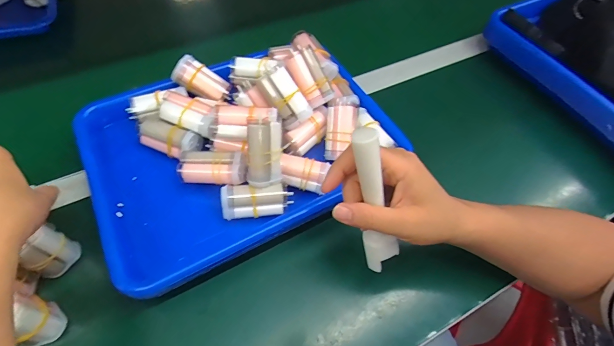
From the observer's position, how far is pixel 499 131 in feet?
1.71

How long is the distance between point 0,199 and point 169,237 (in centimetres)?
14.7

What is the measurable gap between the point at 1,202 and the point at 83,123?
17.8 cm

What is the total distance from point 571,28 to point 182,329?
68.2 cm

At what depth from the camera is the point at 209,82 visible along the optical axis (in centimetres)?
40.5

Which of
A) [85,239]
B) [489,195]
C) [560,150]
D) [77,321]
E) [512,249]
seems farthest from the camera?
[489,195]

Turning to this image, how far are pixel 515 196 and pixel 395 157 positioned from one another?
0.40 m

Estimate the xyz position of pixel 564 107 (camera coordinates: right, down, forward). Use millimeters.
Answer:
(353, -90, 453)

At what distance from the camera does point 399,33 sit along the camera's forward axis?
110.9cm

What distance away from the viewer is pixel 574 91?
0.44 metres

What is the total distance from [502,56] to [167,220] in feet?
1.72

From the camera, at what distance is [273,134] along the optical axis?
12.50 inches

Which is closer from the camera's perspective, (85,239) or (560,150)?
(85,239)

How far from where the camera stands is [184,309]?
37.2 cm

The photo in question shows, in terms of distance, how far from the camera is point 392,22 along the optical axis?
1060 millimetres

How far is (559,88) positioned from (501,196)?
18.6 cm

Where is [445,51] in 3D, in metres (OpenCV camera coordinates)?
(0.228, -0.199, 0.544)

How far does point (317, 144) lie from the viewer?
396 millimetres

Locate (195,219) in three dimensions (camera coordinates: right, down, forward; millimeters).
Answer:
(-122, 52, 364)

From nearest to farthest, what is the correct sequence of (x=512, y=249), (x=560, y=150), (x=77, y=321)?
(x=512, y=249), (x=77, y=321), (x=560, y=150)

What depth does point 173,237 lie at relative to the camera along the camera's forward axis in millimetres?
345

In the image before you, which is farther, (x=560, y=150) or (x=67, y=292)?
(x=560, y=150)

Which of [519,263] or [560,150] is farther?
[560,150]
